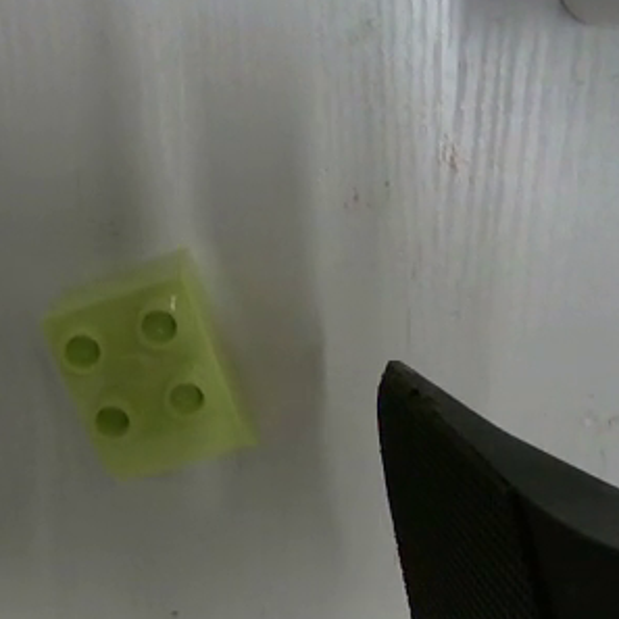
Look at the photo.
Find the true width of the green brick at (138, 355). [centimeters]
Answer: about 3.2 cm
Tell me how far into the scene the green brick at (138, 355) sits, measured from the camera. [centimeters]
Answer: about 16.3 cm
